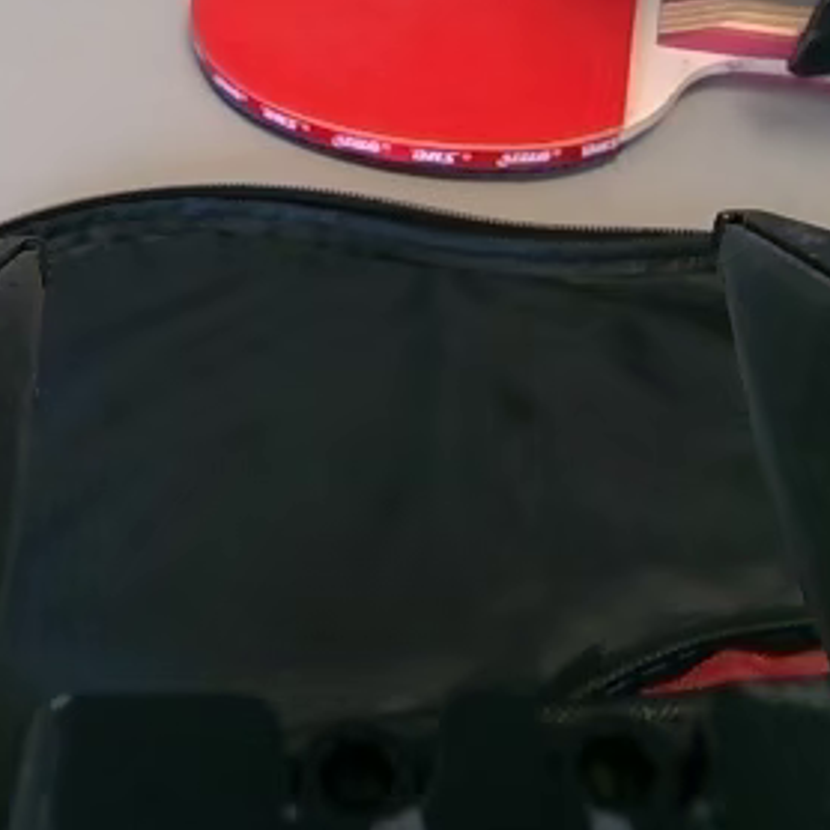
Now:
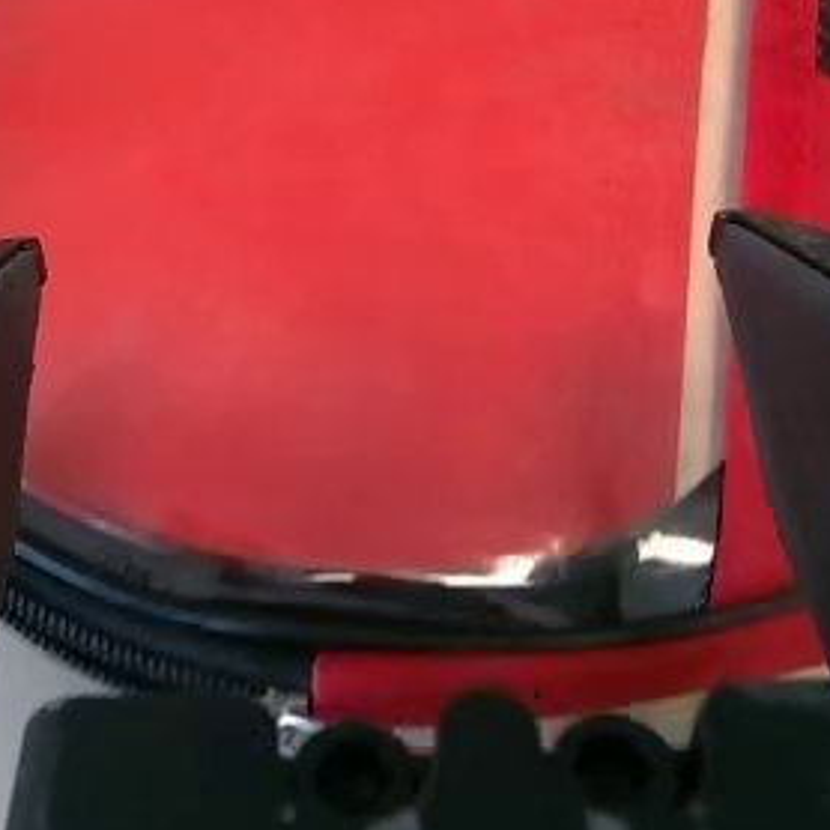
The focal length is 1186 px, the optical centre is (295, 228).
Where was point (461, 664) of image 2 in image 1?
hidden
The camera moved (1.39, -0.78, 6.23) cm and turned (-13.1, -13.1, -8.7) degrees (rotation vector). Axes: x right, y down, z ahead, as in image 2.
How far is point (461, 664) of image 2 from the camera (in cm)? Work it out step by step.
Match in image 1: hidden, so can't triangulate
Depth by eye ≈ 15.3 cm
